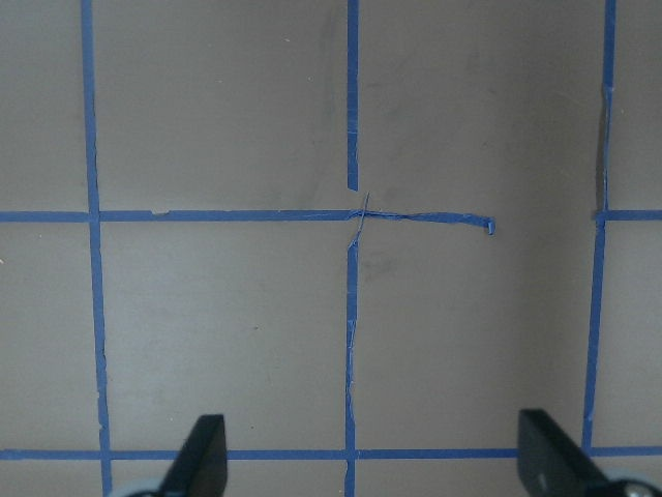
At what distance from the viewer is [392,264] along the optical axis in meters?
0.461

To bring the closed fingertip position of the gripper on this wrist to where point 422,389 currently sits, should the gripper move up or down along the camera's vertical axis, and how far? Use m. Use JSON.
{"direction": "down", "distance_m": 0.080}

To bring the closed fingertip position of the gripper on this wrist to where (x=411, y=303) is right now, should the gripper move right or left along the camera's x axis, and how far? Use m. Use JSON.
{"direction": "right", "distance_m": 0.064}

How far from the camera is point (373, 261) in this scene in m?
0.461

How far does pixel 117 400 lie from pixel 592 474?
0.465m

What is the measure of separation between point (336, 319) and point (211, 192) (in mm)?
170

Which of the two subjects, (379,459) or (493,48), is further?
(379,459)

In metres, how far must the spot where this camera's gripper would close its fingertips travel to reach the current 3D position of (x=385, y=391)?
0.328

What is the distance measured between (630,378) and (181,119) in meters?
0.503

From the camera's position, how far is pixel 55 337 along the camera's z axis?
0.467 meters

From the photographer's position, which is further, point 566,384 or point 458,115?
point 566,384

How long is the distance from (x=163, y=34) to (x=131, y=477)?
0.431m

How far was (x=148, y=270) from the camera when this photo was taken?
46.0 centimetres

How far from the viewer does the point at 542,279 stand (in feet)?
1.522

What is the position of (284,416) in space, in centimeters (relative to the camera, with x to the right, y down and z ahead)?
(-4.7, 16.5, 47.7)

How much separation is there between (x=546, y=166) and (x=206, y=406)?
0.402 metres

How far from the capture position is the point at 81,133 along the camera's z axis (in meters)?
0.446

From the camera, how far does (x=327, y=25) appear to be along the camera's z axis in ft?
1.431

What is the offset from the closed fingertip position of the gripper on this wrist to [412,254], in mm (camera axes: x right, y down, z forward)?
(64, -54, 300)

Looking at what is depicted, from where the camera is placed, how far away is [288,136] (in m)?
0.447

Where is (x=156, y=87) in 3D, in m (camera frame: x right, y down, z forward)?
(-0.162, -0.150, 0.442)

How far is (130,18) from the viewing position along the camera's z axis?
435 mm

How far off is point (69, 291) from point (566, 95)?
0.505m

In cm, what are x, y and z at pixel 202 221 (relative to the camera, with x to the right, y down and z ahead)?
(-12.3, -2.8, 45.5)
